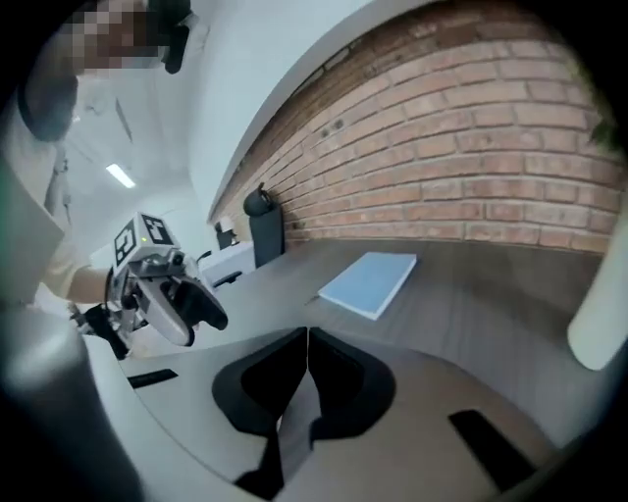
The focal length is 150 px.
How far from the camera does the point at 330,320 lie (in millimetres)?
250

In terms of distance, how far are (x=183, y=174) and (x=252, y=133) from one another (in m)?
3.417

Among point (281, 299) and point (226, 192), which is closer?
point (281, 299)

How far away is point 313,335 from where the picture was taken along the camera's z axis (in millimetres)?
100

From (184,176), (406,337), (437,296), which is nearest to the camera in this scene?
(406,337)

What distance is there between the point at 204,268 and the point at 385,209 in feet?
4.167

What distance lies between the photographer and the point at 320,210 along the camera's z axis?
68.1cm

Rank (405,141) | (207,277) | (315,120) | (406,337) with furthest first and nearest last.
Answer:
(207,277) > (315,120) > (405,141) > (406,337)

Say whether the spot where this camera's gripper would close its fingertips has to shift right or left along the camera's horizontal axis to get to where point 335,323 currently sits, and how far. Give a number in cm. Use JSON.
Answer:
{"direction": "right", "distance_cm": 4.7}

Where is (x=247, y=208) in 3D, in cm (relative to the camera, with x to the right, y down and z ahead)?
(-43.6, -31.7, 93.1)

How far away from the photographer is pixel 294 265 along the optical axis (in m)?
0.539

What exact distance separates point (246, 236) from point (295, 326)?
61.13 inches

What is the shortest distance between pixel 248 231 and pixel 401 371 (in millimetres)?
1616

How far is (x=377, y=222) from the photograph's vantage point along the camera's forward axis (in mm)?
508

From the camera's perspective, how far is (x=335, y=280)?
0.352 meters

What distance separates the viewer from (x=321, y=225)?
0.722 metres

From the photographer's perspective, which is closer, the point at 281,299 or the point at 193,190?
the point at 281,299

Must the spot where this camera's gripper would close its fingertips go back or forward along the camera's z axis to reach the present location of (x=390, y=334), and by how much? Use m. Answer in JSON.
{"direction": "forward", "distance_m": 0.078}

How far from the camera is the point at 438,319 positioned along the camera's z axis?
6.75 inches

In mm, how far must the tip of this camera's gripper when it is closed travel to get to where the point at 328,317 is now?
169

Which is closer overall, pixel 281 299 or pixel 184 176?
pixel 281 299

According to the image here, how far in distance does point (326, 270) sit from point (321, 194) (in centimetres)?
37.6

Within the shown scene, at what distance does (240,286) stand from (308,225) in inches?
18.36

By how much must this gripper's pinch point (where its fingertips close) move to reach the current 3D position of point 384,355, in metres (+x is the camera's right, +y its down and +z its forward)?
(0.101, 0.078, 0.054)

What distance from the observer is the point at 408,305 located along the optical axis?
0.218 meters

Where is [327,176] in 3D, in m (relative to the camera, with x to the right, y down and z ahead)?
(0.063, -0.325, 0.569)

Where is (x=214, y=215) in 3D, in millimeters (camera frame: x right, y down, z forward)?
(-1919, -785, 2545)
